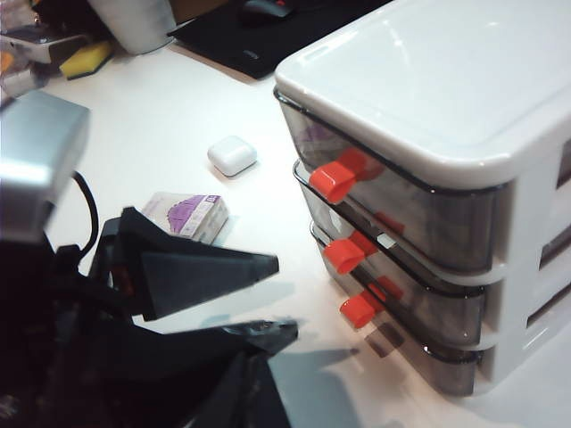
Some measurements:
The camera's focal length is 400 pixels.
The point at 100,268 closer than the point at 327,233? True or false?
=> true
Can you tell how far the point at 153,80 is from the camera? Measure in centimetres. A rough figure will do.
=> 70
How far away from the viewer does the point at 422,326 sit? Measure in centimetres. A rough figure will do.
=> 19
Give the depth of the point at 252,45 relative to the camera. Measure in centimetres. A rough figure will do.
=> 63
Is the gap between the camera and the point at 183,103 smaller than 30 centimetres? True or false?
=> false
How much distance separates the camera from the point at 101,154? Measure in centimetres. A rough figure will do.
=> 55
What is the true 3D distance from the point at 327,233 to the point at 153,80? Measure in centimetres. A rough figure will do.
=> 58
